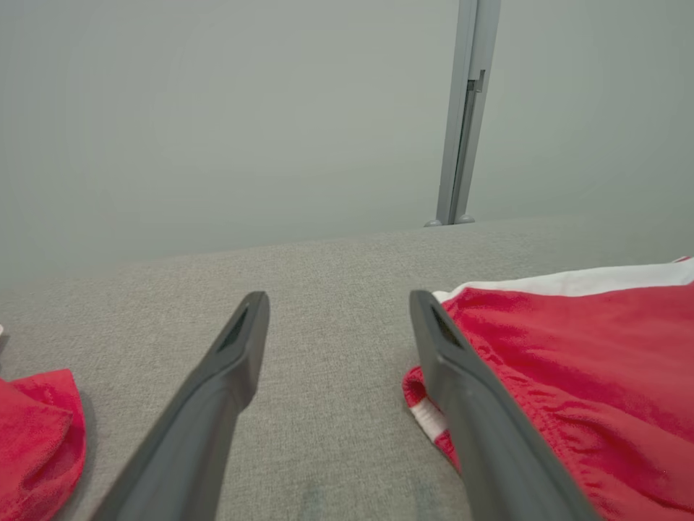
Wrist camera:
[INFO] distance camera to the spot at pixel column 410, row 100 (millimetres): 599
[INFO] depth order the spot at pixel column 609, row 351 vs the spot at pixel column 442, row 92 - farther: spot at pixel column 442, row 92
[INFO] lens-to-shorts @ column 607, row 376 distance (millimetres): 172
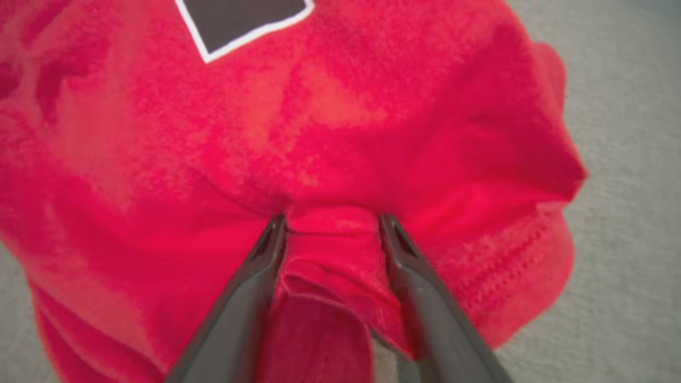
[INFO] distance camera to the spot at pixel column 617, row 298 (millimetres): 87
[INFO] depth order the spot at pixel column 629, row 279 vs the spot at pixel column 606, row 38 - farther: spot at pixel column 606, row 38
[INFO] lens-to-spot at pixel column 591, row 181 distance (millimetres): 105
